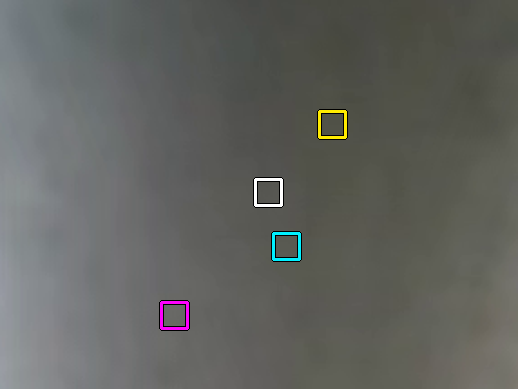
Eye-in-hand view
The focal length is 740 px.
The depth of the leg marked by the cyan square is 4.2 cm.
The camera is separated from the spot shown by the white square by 4.1 cm.
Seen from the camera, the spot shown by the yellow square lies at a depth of 4.0 cm.
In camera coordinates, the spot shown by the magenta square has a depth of 4.4 cm.
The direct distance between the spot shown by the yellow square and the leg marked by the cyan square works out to 0.7 cm.
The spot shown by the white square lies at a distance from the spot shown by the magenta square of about 1.0 cm.
